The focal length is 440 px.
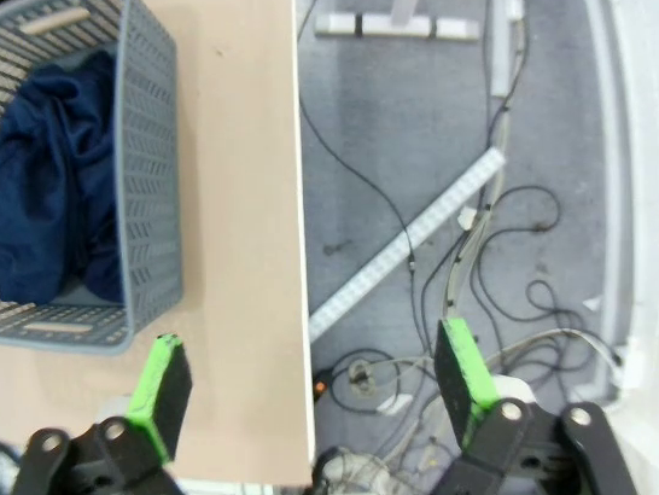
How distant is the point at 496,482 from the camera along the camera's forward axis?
77mm

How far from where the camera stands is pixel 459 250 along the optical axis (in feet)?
4.20

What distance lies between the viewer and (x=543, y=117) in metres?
1.22

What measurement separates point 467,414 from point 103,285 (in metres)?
0.40

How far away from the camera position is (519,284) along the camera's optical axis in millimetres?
1256

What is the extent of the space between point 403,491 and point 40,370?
125.4 centimetres

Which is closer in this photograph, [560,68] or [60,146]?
[60,146]

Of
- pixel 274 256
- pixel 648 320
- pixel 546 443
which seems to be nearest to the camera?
pixel 546 443

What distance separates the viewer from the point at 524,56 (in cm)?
121.8

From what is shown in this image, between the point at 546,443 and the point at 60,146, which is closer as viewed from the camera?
the point at 546,443

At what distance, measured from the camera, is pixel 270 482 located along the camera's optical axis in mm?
430

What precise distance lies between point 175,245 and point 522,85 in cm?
122.3

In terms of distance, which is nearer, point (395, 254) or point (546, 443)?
point (546, 443)

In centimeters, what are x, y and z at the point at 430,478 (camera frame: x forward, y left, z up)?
(131.5, -34.0, -78.2)

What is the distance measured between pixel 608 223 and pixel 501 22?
73.7 cm

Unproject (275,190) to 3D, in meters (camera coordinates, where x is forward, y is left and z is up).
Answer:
(0.418, 0.052, 0.055)

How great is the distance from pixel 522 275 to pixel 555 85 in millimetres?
624

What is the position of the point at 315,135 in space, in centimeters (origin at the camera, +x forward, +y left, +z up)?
(125.6, 4.1, 32.7)

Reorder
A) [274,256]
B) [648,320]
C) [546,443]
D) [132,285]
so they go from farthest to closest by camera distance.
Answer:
[648,320]
[274,256]
[132,285]
[546,443]

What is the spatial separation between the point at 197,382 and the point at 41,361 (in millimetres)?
210

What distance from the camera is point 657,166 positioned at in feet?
3.29

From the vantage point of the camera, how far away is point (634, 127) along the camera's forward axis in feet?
3.60

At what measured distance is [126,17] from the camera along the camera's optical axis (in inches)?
10.83
